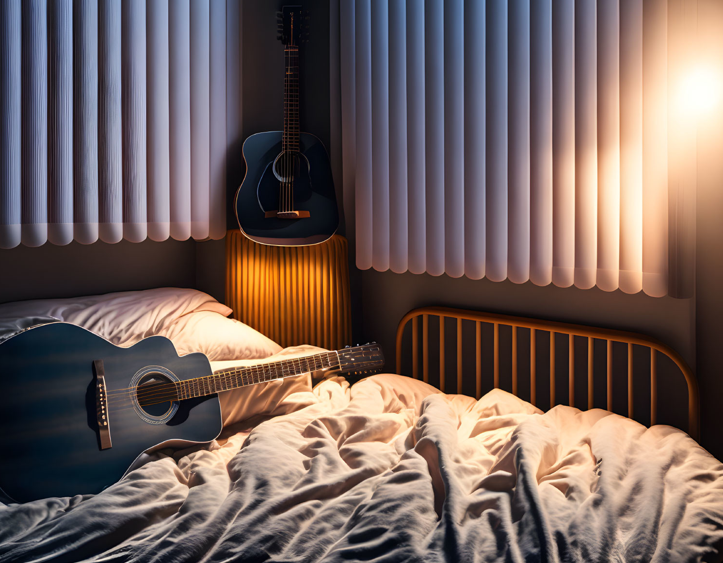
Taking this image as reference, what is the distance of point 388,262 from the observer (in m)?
2.02

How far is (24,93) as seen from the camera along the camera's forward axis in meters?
1.71

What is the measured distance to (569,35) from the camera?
150 cm

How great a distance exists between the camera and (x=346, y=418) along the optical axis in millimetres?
1436

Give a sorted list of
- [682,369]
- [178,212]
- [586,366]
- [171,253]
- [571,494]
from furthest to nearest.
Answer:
[171,253], [178,212], [586,366], [682,369], [571,494]

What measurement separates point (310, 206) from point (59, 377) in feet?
3.57

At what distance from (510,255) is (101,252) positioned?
1.70 metres

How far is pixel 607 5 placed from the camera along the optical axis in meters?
1.43

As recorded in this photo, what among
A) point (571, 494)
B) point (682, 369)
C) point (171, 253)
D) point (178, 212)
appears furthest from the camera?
point (171, 253)

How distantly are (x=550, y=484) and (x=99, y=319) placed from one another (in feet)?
5.18

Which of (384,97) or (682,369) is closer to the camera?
(682,369)

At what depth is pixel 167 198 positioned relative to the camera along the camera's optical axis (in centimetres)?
200

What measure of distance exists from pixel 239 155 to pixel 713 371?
6.25 feet

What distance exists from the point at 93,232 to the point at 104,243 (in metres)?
0.33

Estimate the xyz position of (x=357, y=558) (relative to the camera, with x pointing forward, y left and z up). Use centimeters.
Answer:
(92, 1, -50)

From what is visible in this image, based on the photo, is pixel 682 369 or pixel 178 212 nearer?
pixel 682 369

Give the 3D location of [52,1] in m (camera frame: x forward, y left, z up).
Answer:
(1.72, 1.07, 0.97)

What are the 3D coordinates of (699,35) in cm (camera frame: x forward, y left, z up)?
(136, -92, 67)

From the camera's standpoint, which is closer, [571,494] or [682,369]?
[571,494]

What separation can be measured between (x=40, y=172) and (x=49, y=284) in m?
0.50

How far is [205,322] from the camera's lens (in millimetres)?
1860

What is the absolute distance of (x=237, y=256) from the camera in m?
2.22

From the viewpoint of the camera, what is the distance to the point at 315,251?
6.97 ft
